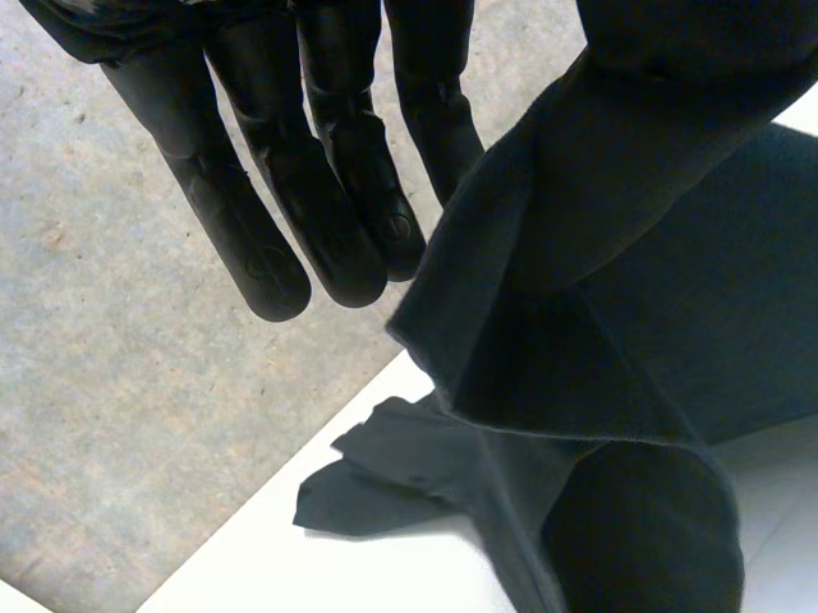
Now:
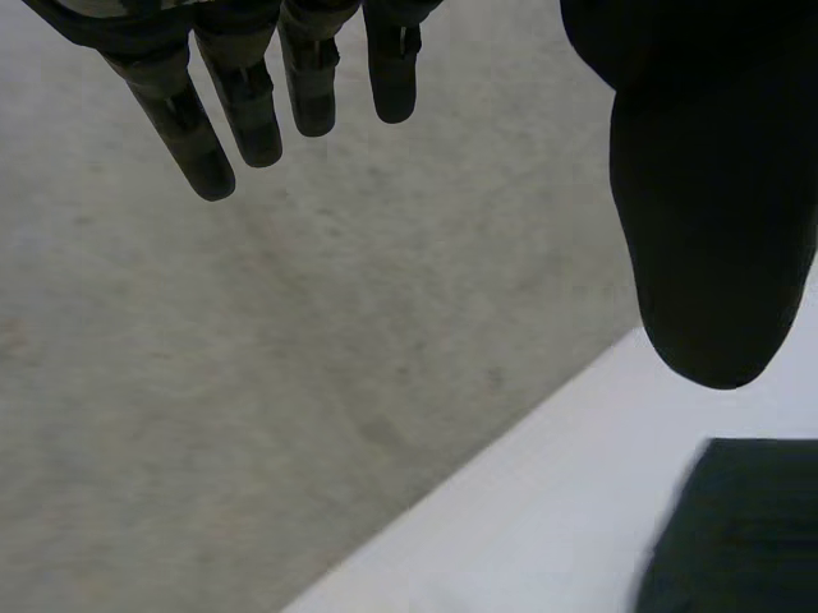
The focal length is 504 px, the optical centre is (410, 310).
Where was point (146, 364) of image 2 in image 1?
[176, 244]
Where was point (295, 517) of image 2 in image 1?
[328, 351]
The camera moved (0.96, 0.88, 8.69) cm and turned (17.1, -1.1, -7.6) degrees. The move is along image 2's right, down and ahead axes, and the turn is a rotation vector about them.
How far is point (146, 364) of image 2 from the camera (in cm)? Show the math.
Match in image 1: (176, 244)
Lens distortion: small
With the camera's turn undone = (176, 244) rotated by (-17.1, 1.1, 7.6) degrees = (189, 365)
Parallax in x = 189 − 146 = 43 px
Pixels from centre = 189 − 410 = -221 px
Depth = (focal length × move right − pixels from centre × move ahead) ÷ parallax = (504 × 0.96 − (-221) × 8.69) ÷ 43 = (483.84 − (-1920.49)) ÷ 43 = 2404.33 ÷ 43 = 55.9 cm
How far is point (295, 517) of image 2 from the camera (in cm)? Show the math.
Match in image 1: (328, 351)
Lens distortion: small
With the camera's turn undone = (328, 351) rotated by (-17.1, 1.1, 7.6) degrees = (317, 498)
Parallax in x = 317 − 295 = 22 px
Pixels from centre = 317 − 410 = -93 px
Depth = (focal length × move right − pixels from centre × move ahead) ÷ parallax = (504 × 0.96 − (-93) × 8.69) ÷ 22 = (483.84 − (-808.17)) ÷ 22 = 1292.01 ÷ 22 = 58.7 cm
